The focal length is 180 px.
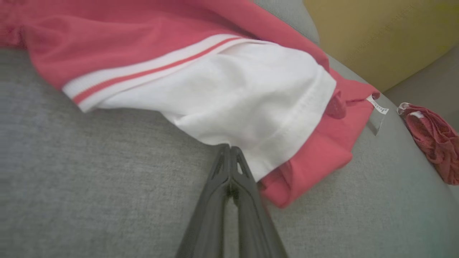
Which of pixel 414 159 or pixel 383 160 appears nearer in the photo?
pixel 383 160

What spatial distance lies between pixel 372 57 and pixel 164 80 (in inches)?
27.36

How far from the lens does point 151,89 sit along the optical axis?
0.284ft

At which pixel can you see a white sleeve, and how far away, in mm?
(233,93), 91 mm

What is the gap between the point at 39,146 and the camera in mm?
72

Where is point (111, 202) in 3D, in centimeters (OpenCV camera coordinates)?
(-5.3, 3.0, 7.7)

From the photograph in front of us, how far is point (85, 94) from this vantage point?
0.078 m

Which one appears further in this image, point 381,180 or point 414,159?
point 414,159

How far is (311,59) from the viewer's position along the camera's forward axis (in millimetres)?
122

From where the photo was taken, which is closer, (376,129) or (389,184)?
(389,184)

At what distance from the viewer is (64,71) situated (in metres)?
0.075

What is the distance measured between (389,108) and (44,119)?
0.553m

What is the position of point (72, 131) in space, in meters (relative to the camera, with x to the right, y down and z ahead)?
(-0.074, -0.002, 0.080)

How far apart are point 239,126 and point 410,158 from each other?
0.370 m

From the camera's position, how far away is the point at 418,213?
0.217 metres

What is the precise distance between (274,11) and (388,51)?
38.0 centimetres

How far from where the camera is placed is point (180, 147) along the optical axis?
0.334 feet

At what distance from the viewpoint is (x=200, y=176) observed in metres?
0.101
